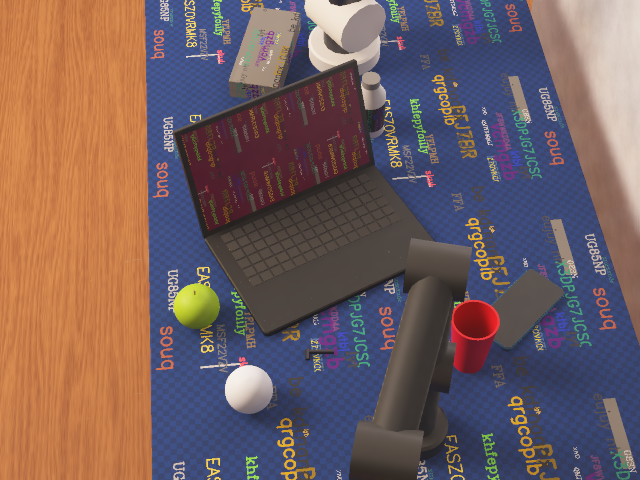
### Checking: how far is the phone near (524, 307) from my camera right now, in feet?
5.6 ft.

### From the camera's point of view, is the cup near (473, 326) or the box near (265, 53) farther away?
The box.

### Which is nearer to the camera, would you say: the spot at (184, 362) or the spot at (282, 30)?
The spot at (184, 362) is closest.

